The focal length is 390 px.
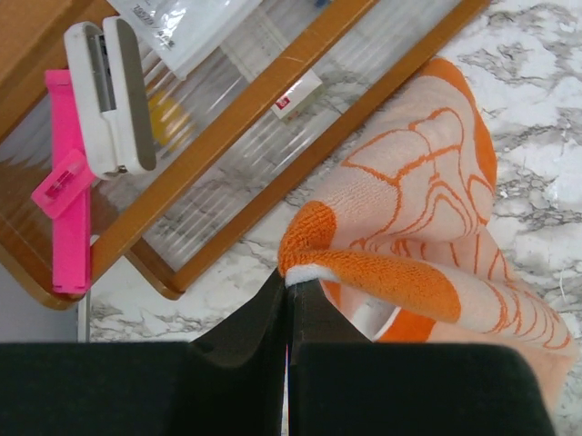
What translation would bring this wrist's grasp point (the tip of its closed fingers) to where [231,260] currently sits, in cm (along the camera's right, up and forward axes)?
(-6.8, -2.7, 30.2)

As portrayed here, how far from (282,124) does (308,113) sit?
0.101 feet

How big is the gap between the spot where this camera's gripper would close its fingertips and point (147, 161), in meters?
0.171

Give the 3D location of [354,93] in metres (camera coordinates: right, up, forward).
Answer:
(0.068, 0.133, 0.418)

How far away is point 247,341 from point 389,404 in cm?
5.1

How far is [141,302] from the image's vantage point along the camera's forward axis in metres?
0.468

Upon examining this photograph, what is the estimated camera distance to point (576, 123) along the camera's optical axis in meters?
0.393

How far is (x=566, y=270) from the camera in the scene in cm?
40.4

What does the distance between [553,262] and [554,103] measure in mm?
168

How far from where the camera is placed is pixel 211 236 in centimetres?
45.0

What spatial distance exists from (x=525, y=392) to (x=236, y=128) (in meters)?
0.266

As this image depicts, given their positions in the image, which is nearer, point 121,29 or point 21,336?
point 121,29

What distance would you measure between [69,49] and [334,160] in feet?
0.842

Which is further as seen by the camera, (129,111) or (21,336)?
(21,336)

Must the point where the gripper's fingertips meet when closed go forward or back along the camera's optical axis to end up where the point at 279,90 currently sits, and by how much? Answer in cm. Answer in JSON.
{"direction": "forward", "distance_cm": 12.4}

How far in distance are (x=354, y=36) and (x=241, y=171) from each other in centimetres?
18.7

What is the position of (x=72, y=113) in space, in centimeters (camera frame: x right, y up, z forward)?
(-15.1, 7.2, 28.0)

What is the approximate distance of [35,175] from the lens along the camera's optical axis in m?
0.335

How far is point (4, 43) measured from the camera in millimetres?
153

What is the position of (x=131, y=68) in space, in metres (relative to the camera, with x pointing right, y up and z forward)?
(-0.107, 0.101, 0.271)

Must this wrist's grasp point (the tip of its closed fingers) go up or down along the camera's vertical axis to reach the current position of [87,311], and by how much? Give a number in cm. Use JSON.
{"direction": "down", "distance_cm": 9.1}

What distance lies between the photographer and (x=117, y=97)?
0.866ft

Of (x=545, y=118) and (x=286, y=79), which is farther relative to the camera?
(x=545, y=118)

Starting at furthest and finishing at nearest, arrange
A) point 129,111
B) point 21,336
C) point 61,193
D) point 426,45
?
1. point 21,336
2. point 426,45
3. point 61,193
4. point 129,111

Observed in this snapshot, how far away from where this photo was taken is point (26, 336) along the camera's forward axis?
44.3 centimetres

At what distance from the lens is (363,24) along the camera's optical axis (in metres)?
0.413

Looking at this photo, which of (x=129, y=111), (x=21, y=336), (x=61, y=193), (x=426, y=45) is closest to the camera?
(x=129, y=111)
